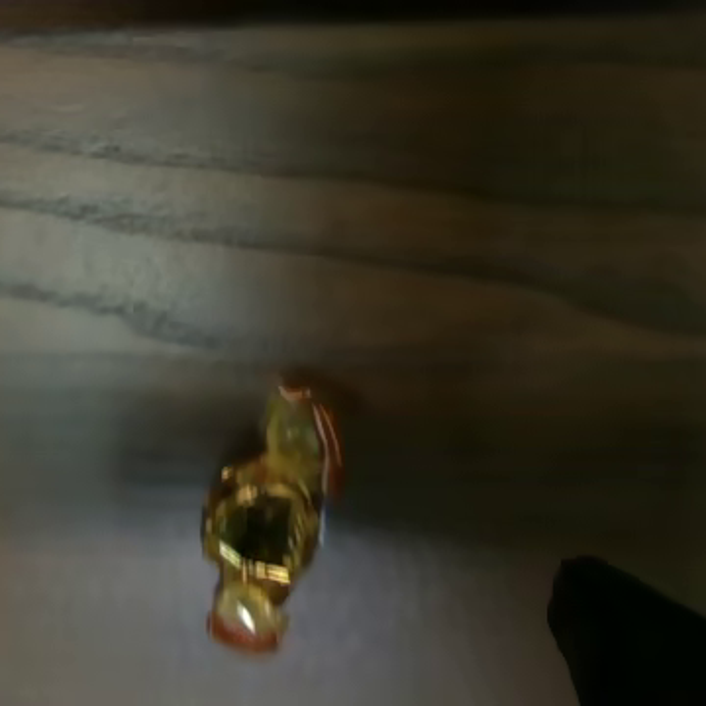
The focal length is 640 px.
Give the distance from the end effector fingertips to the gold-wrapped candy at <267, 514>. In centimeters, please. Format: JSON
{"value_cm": 2.3}
